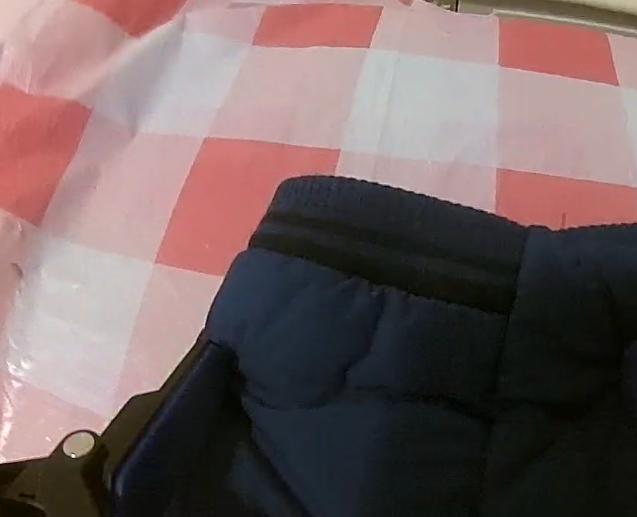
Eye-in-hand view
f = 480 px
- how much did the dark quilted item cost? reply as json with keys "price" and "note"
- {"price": null, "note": "can't tell the price from a photo"}
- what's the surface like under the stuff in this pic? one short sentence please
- it's covered with a shiny red and white checked cloth.
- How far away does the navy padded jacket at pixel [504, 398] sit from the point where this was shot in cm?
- 9.9 centimeters.
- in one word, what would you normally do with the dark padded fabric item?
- wear
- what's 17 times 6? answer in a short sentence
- 17 times 6 is 102.
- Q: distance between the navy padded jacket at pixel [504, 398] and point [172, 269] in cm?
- 11.3 centimeters.
